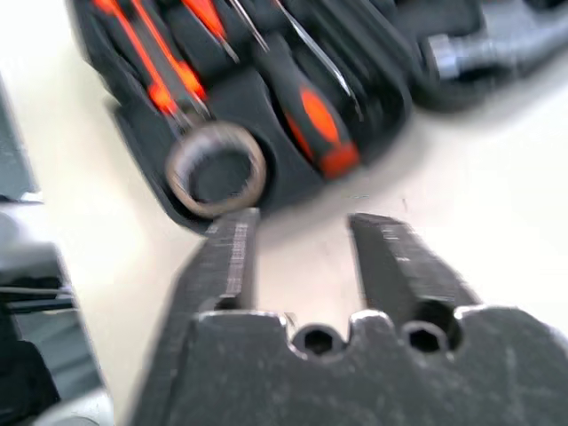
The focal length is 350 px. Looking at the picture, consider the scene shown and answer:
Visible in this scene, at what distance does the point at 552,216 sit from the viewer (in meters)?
0.179

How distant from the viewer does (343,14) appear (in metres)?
0.211

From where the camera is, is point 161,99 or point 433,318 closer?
point 433,318

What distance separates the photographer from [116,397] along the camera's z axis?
0.574 feet

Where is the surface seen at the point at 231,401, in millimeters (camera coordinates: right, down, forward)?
(-6, 25, 47)

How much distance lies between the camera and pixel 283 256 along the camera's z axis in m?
0.189

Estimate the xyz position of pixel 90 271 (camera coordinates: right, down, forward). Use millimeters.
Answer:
(-105, 34, 198)

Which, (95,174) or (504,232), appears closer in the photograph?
(504,232)

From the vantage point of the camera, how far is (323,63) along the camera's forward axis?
0.210 m

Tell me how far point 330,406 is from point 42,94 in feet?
0.952

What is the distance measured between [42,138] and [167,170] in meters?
0.113

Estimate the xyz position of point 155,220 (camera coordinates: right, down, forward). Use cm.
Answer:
(-7.1, 0.5, 20.5)

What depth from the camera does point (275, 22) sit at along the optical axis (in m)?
0.222

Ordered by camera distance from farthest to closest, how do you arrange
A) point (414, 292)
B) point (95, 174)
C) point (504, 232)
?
point (95, 174), point (504, 232), point (414, 292)

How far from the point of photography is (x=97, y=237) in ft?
0.675

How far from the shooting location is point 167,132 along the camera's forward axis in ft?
0.658

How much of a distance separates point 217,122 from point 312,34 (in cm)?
8.2

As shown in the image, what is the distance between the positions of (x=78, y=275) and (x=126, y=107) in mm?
100

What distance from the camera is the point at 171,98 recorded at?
21.0cm

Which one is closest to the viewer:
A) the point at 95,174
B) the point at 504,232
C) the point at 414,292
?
the point at 414,292

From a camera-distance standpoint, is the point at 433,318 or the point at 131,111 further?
the point at 131,111

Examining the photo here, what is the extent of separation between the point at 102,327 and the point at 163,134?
4.33 inches

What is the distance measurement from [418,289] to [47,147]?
25.1 centimetres
